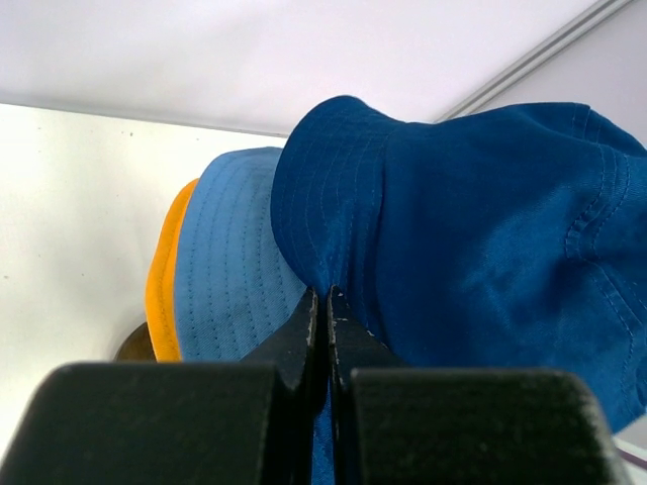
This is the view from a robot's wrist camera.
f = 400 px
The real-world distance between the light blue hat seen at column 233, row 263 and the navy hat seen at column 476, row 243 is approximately 9.8cm.
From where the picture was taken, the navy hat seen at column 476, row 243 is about 15.3cm away.
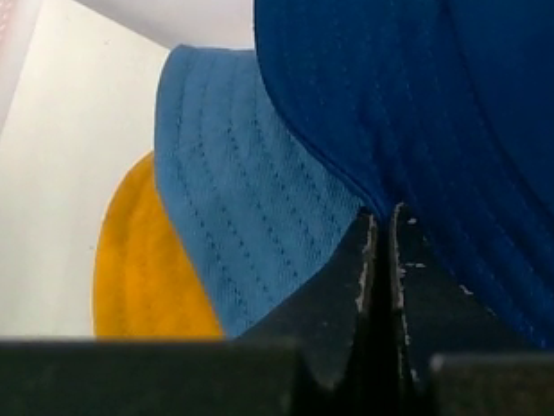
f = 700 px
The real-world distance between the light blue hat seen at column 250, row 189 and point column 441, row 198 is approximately 4.9cm.
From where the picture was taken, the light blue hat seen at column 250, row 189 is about 17.1cm away.
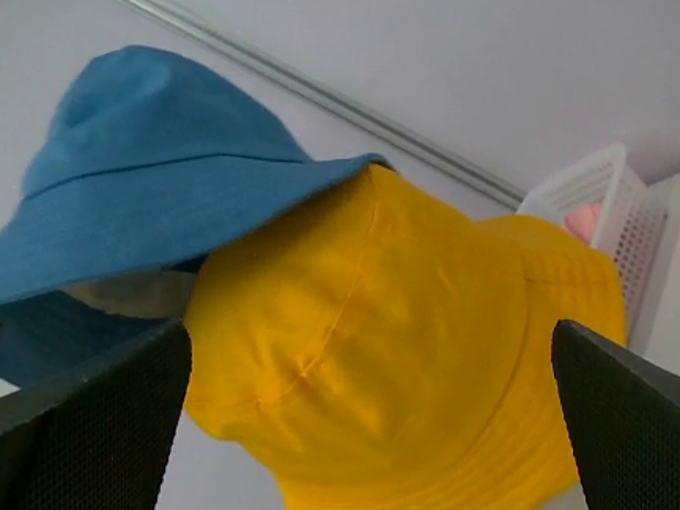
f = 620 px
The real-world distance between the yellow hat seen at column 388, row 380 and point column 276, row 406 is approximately 4.7cm.
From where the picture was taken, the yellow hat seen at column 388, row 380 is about 25.2cm away.
